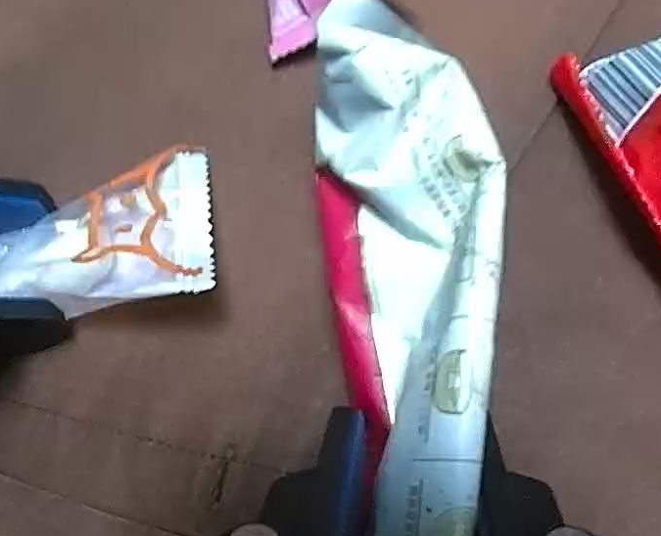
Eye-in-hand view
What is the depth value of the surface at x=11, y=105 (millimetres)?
170

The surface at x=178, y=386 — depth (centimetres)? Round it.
14

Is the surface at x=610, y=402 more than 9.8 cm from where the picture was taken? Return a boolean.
True

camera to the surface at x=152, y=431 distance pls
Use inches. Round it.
5

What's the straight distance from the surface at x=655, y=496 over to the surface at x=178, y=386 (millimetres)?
114

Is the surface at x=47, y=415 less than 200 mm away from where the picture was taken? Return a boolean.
True

